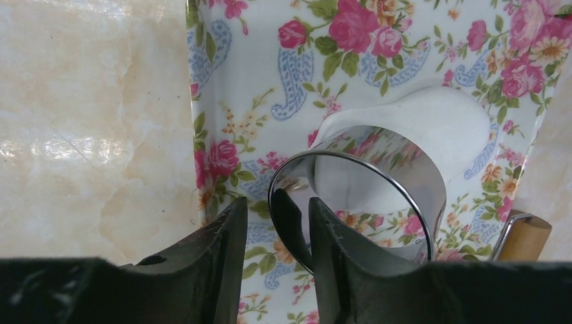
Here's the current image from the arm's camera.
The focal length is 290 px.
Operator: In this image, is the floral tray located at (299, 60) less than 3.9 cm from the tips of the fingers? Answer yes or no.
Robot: No
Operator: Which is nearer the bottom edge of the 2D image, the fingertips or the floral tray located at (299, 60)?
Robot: The fingertips
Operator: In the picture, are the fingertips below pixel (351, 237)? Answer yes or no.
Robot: No
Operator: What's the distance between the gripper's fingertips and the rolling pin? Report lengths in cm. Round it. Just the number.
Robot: 19
